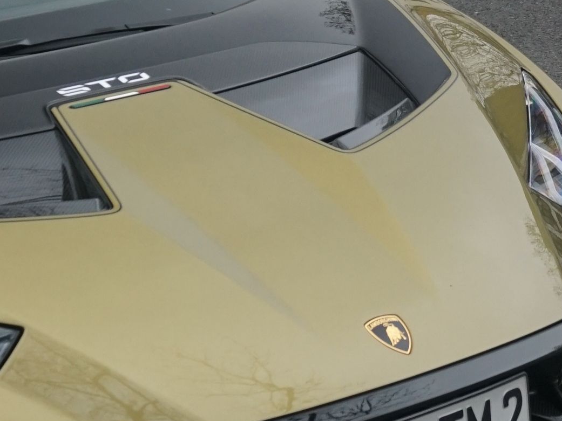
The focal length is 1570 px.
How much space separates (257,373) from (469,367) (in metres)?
0.34

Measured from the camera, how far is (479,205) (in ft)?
8.87

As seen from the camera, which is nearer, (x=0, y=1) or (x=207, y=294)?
(x=207, y=294)

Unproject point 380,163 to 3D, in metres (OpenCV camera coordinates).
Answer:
(0.17, -0.08, 2.74)

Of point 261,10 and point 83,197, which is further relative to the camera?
point 261,10

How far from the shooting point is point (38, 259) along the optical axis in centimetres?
240

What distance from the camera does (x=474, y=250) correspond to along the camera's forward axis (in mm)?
2596

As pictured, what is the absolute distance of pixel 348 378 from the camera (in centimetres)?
232

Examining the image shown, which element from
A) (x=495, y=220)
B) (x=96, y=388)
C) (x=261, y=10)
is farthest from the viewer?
(x=261, y=10)

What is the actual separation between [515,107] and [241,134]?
23.5 inches

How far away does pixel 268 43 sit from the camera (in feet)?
9.99

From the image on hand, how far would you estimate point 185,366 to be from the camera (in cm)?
228

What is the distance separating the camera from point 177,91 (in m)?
2.83

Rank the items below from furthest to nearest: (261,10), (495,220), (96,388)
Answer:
(261,10), (495,220), (96,388)

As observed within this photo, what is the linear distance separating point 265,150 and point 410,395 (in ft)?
1.95

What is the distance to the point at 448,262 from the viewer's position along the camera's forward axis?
2.56m

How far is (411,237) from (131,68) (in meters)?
0.65

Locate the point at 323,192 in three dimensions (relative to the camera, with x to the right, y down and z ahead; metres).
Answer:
(0.07, -0.03, 2.65)

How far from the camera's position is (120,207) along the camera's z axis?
8.30 feet

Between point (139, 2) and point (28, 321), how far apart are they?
1115 millimetres

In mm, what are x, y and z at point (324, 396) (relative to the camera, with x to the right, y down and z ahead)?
(64, 272, 2287)

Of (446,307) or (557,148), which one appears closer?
(446,307)

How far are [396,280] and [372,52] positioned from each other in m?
0.73
